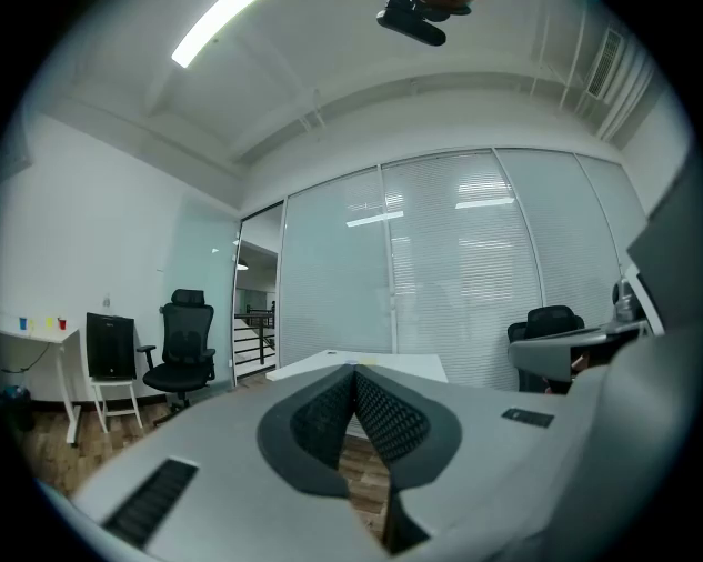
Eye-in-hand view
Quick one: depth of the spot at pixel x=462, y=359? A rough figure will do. 89 centimeters
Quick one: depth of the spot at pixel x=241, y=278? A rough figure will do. 253 centimeters
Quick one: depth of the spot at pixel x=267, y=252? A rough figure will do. 265 centimeters
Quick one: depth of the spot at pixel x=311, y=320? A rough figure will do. 136 centimeters
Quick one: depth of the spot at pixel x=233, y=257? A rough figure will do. 194 centimeters
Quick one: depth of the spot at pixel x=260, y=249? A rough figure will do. 252 centimeters
